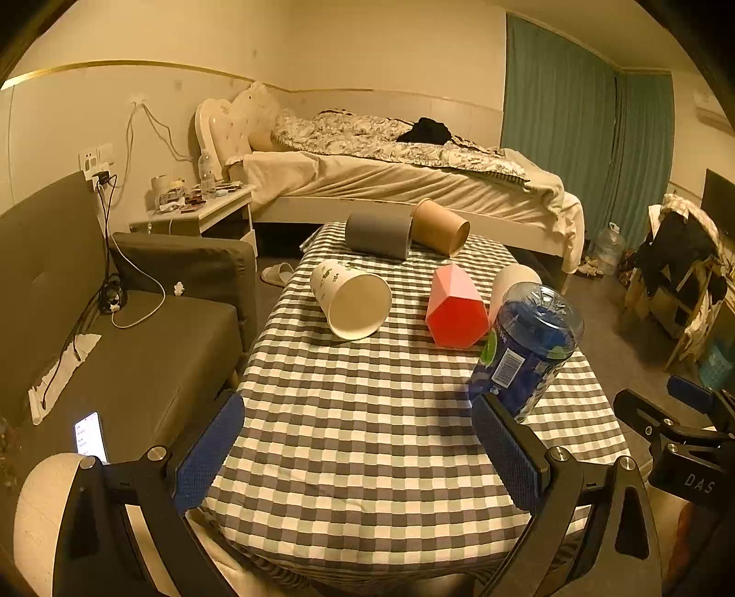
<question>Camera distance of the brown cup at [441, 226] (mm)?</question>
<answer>439 mm</answer>
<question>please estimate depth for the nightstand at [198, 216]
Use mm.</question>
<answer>805 mm</answer>
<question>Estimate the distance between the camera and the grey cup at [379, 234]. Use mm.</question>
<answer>423 mm</answer>
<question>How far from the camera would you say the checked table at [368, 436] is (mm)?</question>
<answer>204 mm</answer>
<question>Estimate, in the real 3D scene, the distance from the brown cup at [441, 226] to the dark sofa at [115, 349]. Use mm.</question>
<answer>769 mm</answer>
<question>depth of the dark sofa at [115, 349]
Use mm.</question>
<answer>500 mm</answer>
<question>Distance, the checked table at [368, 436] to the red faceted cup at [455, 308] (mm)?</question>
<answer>147 mm</answer>
